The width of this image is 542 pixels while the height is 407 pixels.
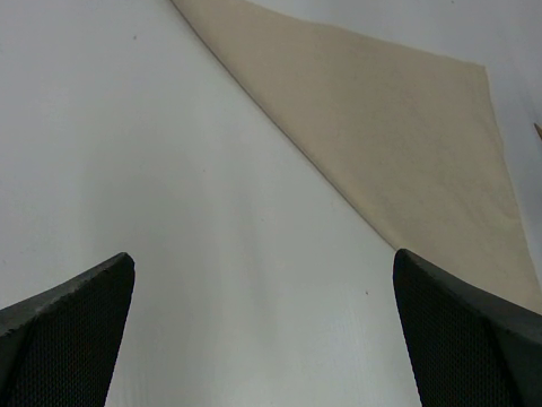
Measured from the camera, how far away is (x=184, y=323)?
39.0 centimetres

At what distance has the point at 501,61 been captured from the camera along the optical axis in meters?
0.687

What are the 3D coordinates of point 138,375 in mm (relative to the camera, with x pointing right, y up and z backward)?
(-110, -142, -363)

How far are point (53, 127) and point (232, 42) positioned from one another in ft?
0.713

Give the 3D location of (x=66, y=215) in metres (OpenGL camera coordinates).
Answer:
(-0.178, -0.010, -0.381)

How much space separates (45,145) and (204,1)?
247 mm

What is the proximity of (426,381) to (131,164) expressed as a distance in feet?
1.166

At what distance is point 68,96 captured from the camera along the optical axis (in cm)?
41.4

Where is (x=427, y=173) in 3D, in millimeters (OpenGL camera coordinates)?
(194, 37, -550)

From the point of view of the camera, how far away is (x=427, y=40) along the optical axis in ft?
2.084

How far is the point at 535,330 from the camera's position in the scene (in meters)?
0.081

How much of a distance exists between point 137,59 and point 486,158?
1.520 ft

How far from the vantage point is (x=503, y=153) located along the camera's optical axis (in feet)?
2.026

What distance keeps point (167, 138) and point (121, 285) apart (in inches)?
12.66

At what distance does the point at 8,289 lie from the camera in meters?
0.347

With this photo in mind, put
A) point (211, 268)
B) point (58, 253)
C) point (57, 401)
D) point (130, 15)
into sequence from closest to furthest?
1. point (57, 401)
2. point (58, 253)
3. point (211, 268)
4. point (130, 15)

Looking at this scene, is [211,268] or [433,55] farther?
[433,55]

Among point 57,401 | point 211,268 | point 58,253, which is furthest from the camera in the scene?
point 211,268

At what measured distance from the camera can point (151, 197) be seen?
1.358 ft

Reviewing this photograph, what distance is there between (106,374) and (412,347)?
88 mm

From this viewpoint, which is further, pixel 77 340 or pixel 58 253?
pixel 58 253

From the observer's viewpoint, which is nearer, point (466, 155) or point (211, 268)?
point (211, 268)

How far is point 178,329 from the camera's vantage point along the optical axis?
0.387 m
